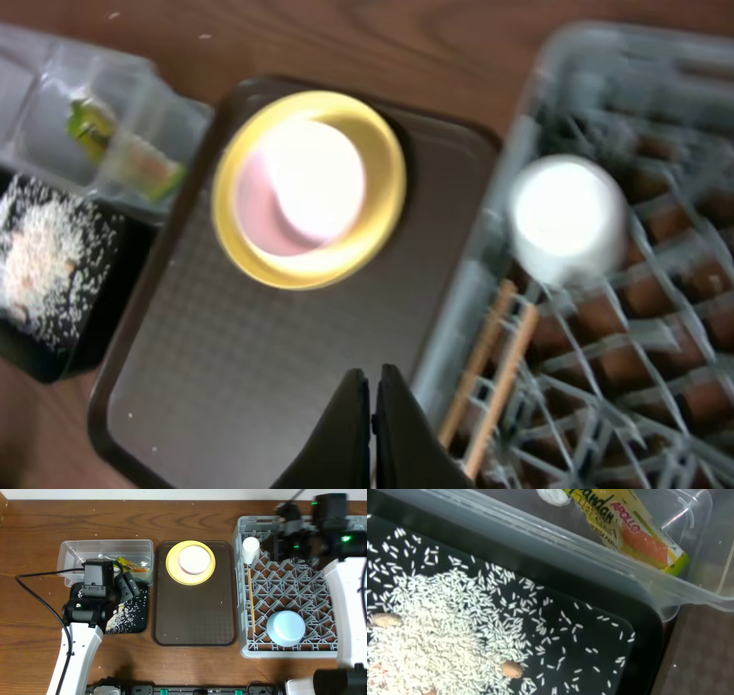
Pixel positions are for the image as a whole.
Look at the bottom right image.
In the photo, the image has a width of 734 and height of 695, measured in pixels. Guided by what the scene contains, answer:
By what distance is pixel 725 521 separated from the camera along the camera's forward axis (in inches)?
9.48

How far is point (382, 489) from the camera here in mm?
229

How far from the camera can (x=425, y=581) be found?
0.265m

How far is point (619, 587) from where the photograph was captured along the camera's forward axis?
227 millimetres

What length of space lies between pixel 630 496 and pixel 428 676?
211 mm

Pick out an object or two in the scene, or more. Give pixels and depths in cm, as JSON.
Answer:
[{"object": "loose white rice grains", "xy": [412, 645], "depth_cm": 25.6}]

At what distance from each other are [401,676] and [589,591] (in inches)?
6.28

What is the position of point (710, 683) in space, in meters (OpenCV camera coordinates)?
(0.146, 0.084, 0.263)

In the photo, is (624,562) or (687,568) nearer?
(624,562)

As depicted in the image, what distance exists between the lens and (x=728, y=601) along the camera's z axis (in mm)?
169

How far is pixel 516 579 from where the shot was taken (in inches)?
10.58

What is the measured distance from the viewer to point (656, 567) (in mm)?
267

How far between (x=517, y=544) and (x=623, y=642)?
12.2 cm

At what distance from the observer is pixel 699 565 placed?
0.833ft

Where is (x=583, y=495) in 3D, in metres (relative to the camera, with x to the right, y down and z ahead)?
(0.026, -0.073, 0.240)

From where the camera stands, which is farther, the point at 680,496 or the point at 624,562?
the point at 680,496

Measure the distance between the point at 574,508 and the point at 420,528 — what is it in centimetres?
12.5

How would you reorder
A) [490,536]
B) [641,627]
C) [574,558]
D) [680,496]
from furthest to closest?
[680,496]
[641,627]
[490,536]
[574,558]
